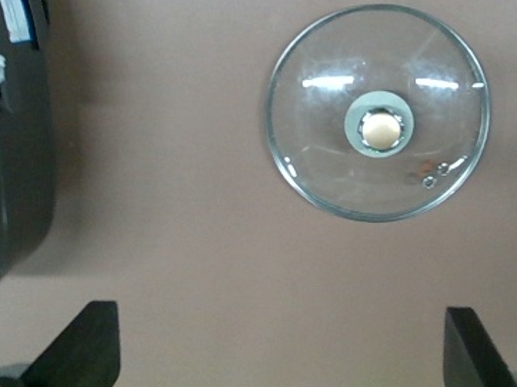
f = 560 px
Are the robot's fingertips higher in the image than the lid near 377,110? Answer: No.
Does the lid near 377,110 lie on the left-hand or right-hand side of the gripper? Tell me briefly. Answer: The lid near 377,110? right.
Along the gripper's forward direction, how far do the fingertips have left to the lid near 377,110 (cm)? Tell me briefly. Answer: 39.0 cm ahead.
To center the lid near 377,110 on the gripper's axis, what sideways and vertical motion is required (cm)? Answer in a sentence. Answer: Move 6.9 cm to the right and 4.5 cm up.
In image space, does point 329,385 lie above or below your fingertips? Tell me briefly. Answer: Point 329,385 appears below the fingertips in the shot.
